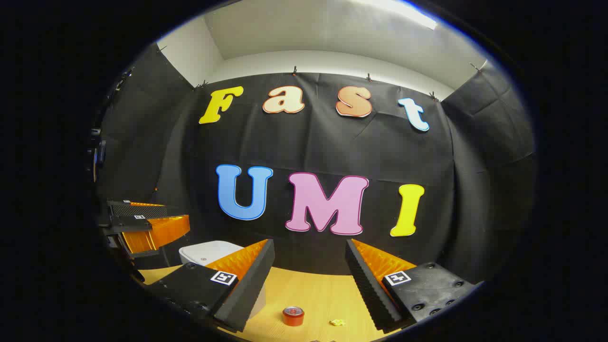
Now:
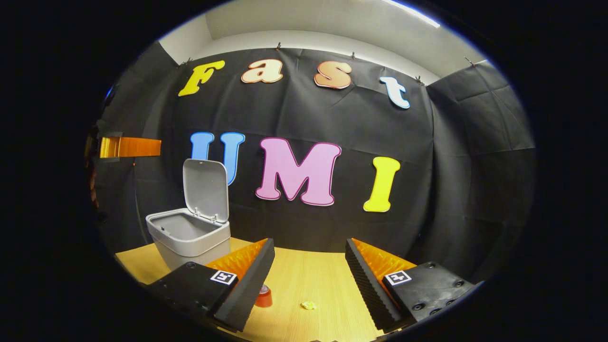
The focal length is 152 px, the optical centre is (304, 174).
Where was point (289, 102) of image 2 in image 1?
[314, 134]
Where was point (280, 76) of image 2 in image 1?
[302, 105]
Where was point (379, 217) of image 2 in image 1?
[404, 240]
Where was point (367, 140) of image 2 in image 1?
[392, 168]
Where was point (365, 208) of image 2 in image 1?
[392, 233]
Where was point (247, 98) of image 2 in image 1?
[271, 129]
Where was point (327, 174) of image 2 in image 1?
[356, 206]
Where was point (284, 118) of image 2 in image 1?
[311, 151]
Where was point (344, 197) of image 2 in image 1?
[372, 226]
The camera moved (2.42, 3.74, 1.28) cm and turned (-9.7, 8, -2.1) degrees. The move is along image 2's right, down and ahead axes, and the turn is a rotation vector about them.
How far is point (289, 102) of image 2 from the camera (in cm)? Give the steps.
In image 1: (314, 134)
Lens distortion: too large to triangulate
Depth by eye ≈ 46.6 cm
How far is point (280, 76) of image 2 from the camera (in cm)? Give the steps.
In image 1: (302, 105)
Lens distortion: too large to triangulate
Depth by eye ≈ 45.8 cm
